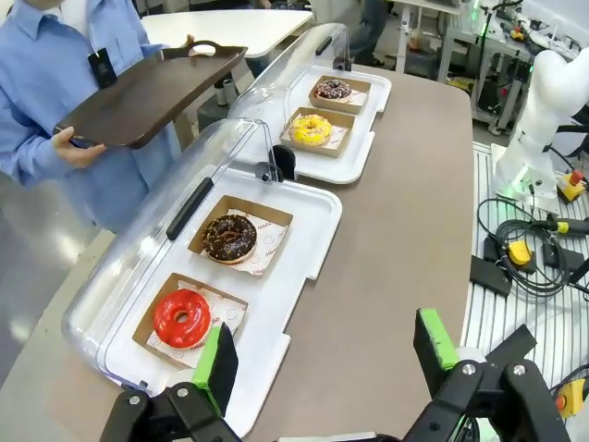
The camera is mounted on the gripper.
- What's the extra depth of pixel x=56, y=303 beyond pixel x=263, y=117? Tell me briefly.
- That's about 88.5cm.
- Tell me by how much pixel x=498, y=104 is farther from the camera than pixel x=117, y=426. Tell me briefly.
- Close to 201.9cm.
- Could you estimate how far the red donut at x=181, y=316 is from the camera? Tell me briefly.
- Maybe 47.9cm.
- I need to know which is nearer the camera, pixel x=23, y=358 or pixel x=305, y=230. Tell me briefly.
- Pixel x=305, y=230.
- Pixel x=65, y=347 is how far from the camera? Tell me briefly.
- Roughly 128.1cm from the viewpoint.
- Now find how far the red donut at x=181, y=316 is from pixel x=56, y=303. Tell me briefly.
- Roughly 147.0cm in a straight line.
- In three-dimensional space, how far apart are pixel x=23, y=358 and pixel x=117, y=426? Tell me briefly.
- Somewhere around 187.6cm.
